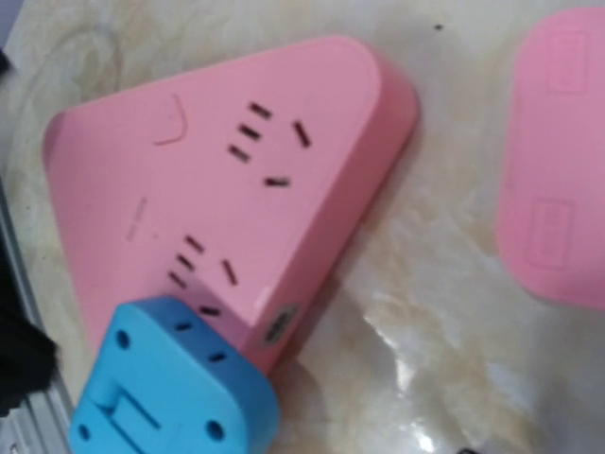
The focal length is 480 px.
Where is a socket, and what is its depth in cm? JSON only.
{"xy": [219, 183], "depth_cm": 12.9}
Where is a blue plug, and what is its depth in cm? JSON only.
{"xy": [171, 390], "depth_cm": 11.8}
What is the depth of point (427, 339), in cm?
12.5
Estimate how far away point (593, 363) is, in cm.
9.8
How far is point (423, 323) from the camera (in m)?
0.126
